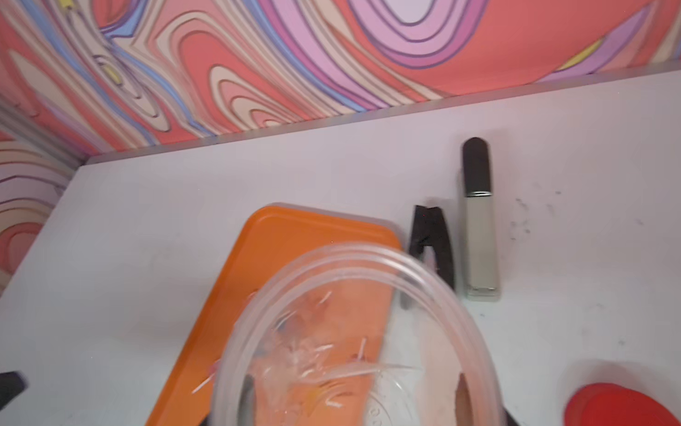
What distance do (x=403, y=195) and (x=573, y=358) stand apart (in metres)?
0.228

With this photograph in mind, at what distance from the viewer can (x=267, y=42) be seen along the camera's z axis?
1.460 feet

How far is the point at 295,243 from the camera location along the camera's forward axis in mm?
407

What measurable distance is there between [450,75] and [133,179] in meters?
0.581

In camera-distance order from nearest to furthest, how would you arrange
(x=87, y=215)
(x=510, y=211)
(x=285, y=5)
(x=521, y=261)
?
1. (x=521, y=261)
2. (x=510, y=211)
3. (x=285, y=5)
4. (x=87, y=215)

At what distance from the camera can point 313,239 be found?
1.314ft

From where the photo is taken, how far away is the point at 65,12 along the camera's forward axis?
1.503 ft

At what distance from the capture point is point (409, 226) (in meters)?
0.367

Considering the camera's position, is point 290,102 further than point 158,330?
Yes

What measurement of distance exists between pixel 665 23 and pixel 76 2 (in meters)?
0.749

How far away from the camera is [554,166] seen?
0.341m

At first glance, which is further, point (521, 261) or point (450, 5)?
point (450, 5)

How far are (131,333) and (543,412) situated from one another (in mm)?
484

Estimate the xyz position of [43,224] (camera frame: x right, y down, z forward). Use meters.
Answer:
(-0.603, 0.021, 0.673)

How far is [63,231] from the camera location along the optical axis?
59.9 centimetres

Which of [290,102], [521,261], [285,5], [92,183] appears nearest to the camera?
[521,261]

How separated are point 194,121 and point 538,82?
576 millimetres

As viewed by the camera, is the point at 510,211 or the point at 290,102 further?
the point at 290,102

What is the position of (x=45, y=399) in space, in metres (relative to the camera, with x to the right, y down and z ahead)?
(-0.381, 0.227, 0.428)

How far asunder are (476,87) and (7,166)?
859 mm

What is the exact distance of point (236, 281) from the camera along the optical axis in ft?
1.346

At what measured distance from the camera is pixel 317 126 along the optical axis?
514 mm

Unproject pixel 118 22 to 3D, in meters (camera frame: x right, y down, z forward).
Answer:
(-0.309, -0.250, 0.457)
